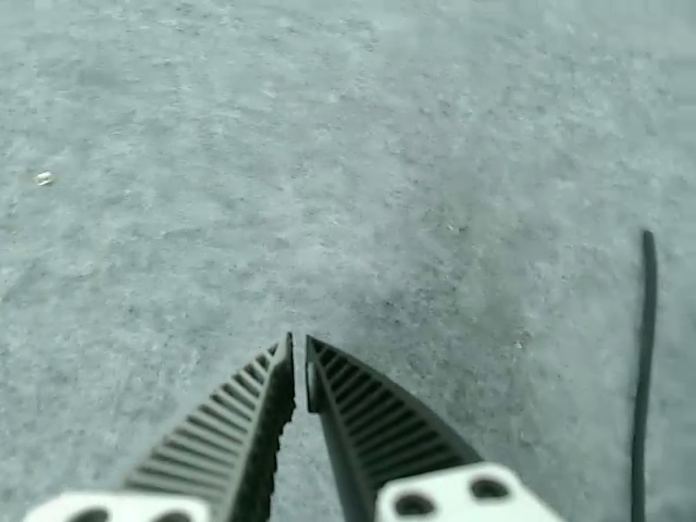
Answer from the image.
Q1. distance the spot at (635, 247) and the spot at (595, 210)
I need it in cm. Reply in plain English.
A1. Just about 2.2 cm.

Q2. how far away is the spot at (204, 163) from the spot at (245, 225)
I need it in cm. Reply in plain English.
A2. Straight line: 2.7 cm.

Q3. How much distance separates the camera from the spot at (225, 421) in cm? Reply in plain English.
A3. Maybe 9.6 cm.

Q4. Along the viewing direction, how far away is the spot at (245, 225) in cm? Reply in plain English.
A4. Somewhere near 18.1 cm.

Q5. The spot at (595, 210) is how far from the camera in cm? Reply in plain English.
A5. About 19.4 cm.

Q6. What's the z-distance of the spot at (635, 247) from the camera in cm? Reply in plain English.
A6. It's 19.5 cm away.

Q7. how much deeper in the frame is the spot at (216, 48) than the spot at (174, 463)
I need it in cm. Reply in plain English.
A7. About 10.4 cm.

